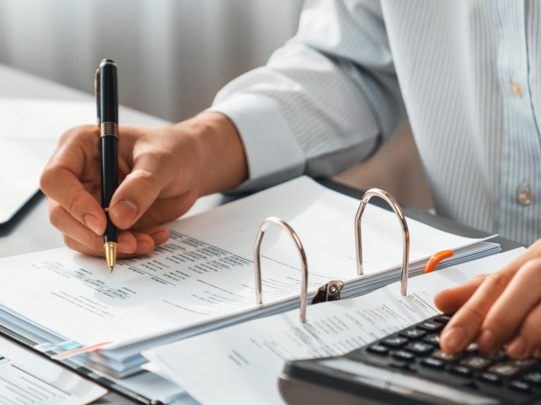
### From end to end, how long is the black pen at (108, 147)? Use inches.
The real-world length of the black pen at (108, 147) comes to approximately 5.3 in.

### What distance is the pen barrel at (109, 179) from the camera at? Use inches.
Along the camera's viewing axis, the pen barrel at (109, 179) is 28.9 in out.

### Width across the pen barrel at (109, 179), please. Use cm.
The physical width of the pen barrel at (109, 179) comes out to 1.0 cm.

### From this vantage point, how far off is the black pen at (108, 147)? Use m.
In this image, the depth of the black pen at (108, 147) is roughly 0.745 m.

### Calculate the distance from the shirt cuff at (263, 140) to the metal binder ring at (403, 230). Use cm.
The distance separating the shirt cuff at (263, 140) and the metal binder ring at (403, 230) is roughly 24.1 cm.

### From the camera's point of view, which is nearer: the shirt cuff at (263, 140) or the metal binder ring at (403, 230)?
Looking at the shirt cuff at (263, 140) and the metal binder ring at (403, 230), what sits nearer the lens is the metal binder ring.

